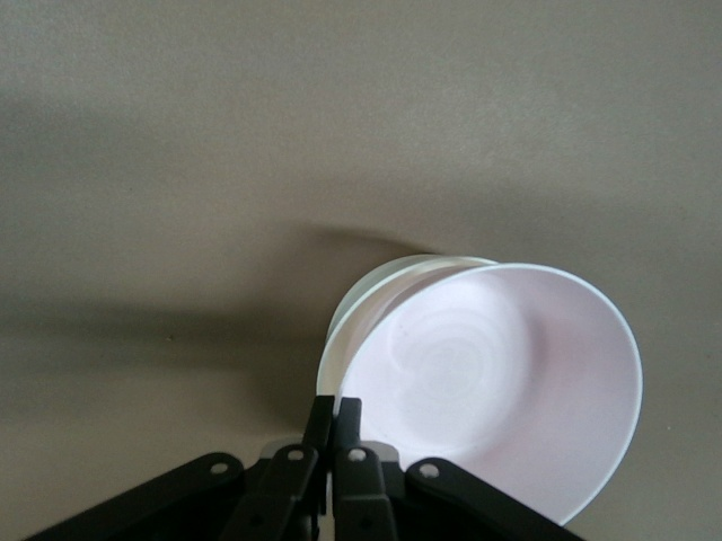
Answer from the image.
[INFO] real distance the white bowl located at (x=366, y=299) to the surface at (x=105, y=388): 0.132 m
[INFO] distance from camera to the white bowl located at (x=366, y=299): 0.202 m
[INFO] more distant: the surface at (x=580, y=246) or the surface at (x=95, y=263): The surface at (x=580, y=246)
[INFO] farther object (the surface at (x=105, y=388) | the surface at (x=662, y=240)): The surface at (x=662, y=240)
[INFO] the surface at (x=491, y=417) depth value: 0.222 m
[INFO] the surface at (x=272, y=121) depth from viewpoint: 0.190 m
